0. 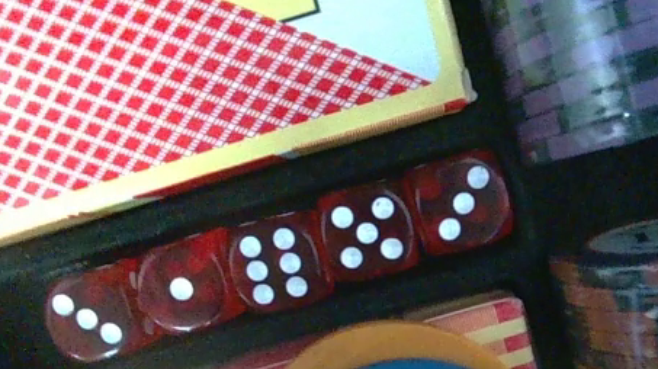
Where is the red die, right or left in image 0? right
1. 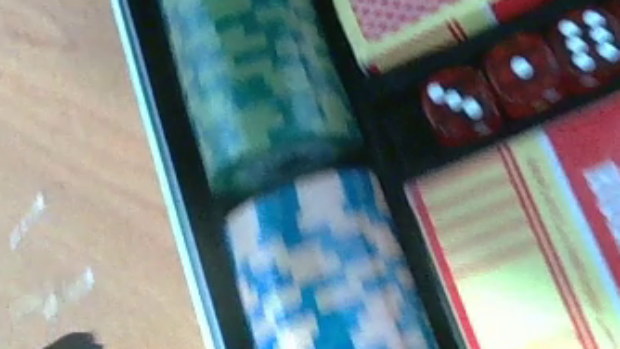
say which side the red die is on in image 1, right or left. right
